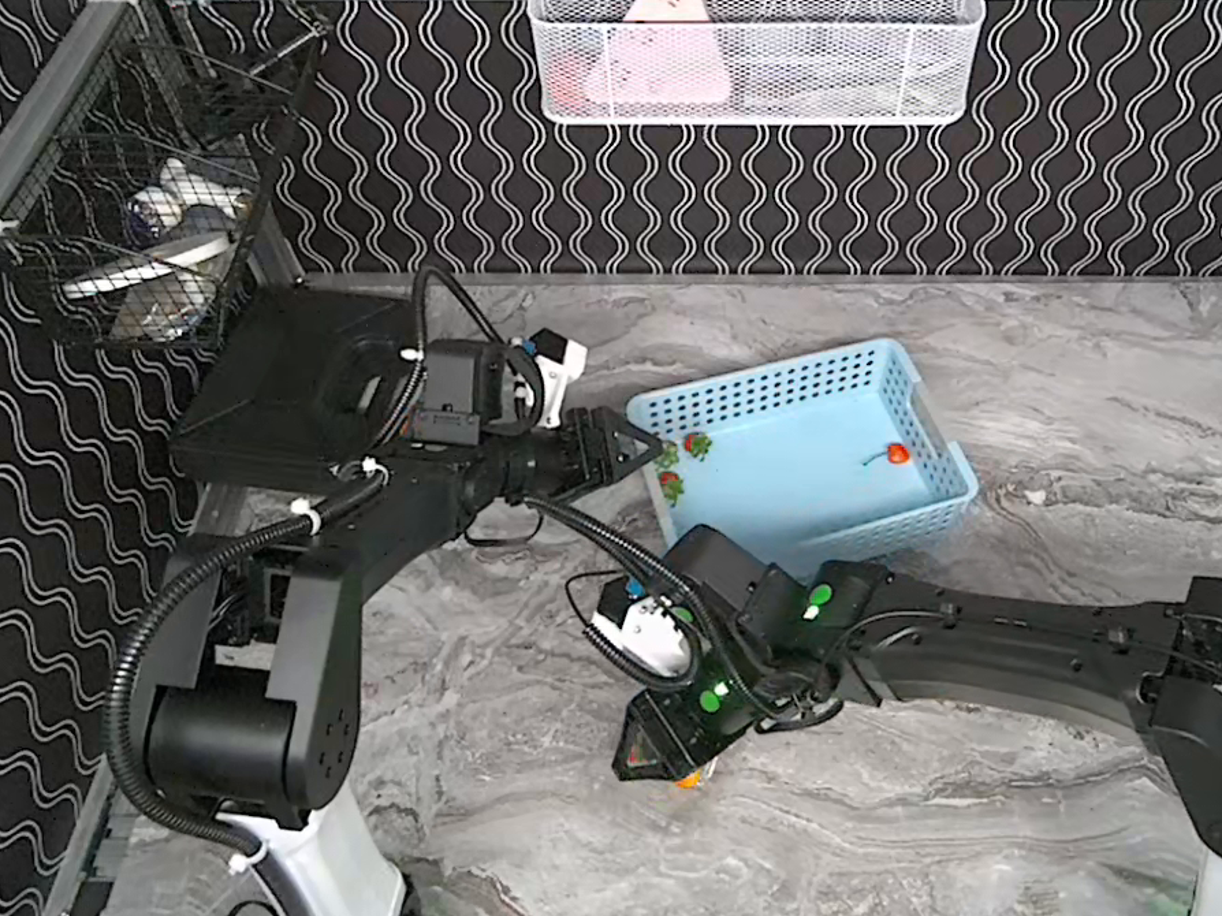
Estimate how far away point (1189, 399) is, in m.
1.12
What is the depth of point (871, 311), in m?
1.21
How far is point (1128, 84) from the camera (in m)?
1.06
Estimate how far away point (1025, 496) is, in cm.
103.9
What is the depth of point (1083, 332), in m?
1.18
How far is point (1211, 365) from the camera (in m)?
1.15
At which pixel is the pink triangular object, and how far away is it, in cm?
(664, 49), 87.4 cm
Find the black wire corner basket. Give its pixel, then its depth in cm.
(159, 134), 102.5 cm
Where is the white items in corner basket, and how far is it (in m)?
(185, 223), 0.884 m
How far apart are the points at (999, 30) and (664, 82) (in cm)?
36.3
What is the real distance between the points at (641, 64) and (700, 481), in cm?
40.6
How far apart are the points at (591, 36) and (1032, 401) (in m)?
0.60
